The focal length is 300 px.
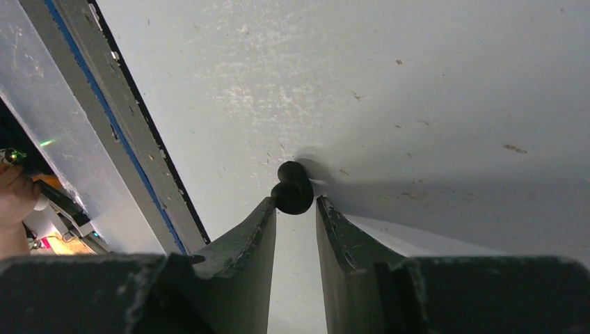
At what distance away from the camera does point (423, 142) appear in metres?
0.102

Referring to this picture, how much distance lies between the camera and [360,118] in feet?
0.369

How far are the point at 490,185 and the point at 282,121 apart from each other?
0.086m

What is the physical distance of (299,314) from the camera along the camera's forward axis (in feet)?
0.784

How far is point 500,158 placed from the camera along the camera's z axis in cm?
9.0

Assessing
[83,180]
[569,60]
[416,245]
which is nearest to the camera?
[569,60]

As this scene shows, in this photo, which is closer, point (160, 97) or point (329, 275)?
point (329, 275)

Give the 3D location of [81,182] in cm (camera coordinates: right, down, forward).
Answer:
(-35.6, 2.4, 48.9)

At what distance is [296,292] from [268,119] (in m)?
0.140

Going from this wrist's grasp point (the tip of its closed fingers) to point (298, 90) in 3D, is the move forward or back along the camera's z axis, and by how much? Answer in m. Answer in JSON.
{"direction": "back", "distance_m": 0.026}

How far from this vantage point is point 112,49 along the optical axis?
20.3 centimetres

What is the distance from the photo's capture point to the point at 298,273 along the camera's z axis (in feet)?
0.671

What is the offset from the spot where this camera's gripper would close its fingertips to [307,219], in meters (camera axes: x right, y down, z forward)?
(0.006, 0.011, 0.017)

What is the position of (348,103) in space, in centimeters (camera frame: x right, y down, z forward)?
(1.9, -2.4, 11.2)

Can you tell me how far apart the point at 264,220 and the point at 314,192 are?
5.0 centimetres

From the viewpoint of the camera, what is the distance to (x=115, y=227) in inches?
20.04

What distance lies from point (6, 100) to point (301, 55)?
648 mm

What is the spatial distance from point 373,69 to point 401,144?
28 mm

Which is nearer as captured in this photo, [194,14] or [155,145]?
[194,14]

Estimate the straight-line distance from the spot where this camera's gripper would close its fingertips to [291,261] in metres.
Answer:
0.069

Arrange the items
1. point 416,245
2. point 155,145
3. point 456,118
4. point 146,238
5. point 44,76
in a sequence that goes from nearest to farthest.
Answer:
point 456,118 → point 416,245 → point 155,145 → point 44,76 → point 146,238

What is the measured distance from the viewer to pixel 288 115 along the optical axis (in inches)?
5.28

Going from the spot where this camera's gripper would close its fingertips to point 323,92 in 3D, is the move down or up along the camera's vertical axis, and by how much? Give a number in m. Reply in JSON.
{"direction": "up", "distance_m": 0.047}

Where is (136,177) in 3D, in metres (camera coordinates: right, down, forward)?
(-0.161, 0.009, 0.297)

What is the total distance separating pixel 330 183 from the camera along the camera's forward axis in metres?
0.141

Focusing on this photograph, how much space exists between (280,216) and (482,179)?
0.370ft

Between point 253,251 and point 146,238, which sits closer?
point 253,251
